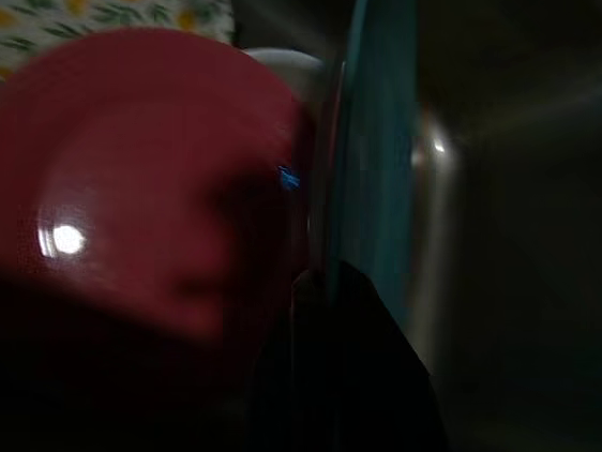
At what distance from the camera does the spot at [174, 357] appear (inches)? Number only.
8.5

What is the depth value of the spot at [211, 253] (inches)? Number only.
9.3

Compare the depth of the spot at [406, 88] and the spot at [466, 146]. Which is farther?
spot at [466, 146]

Estimate the depth separation of the spot at [503, 63] relative to the spot at [225, 209]. Give it in inches. Number only.
5.3

Checking: how far is the spot at [156, 240] from the spot at [503, 63] (inches)? Number only.
13.1

Estimate depth: the spot at [156, 240]. Give it in inches. Number only.
8.7

